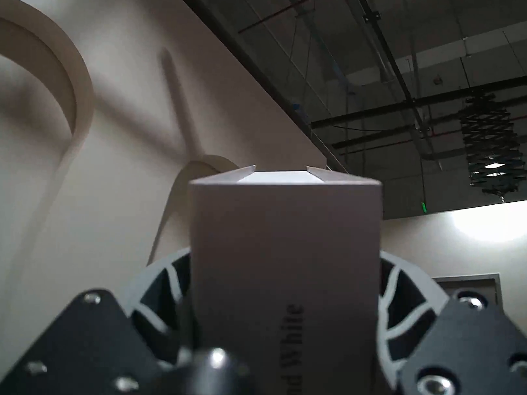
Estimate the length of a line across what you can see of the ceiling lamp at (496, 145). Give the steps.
Actual span ≈ 31.1 cm
Opposite edges: (465, 151), (518, 142)
Apparent span = √((518 - 465)² + (151 - 142)²) = 54 px
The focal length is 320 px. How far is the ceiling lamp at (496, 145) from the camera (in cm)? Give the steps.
Depth = focal length · actual span / apparent span = 320 · 31.1 / 54 = 184.3 cm
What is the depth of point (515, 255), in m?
3.372
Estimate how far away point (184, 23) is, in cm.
195.9
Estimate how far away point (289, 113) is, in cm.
288.4
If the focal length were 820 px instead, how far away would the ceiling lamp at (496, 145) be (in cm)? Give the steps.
Depth = focal length · actual span / apparent span = 820 · 31.1 / 54 = 472.3 cm
